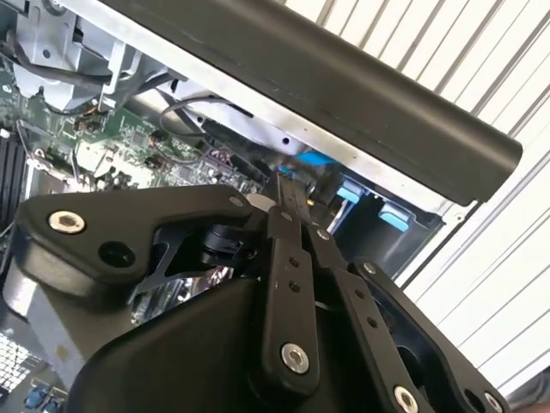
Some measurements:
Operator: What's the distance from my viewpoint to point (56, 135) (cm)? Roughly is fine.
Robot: That's 37 cm.
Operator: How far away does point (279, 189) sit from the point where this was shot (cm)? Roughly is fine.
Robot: Close to 14 cm.
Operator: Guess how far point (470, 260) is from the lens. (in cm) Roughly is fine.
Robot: 36 cm or so.
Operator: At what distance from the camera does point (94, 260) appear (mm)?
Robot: That's 67 mm.
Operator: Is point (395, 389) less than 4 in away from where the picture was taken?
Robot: Yes.
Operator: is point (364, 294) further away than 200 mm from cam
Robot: No.
